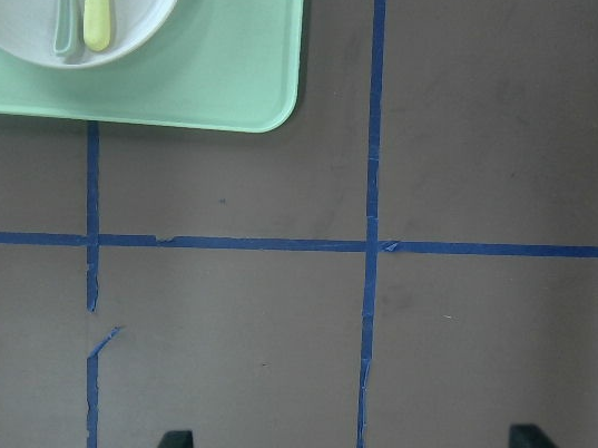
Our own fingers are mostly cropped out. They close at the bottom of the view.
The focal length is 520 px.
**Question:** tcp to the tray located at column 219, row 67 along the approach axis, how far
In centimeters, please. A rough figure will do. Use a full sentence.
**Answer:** The fingertips would draw even with the tray after a forward move of 30 centimeters.

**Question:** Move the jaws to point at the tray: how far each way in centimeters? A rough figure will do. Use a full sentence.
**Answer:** To line the gripper up with the tray, it should move 9 centimeters to the left and 19 centimeters up.

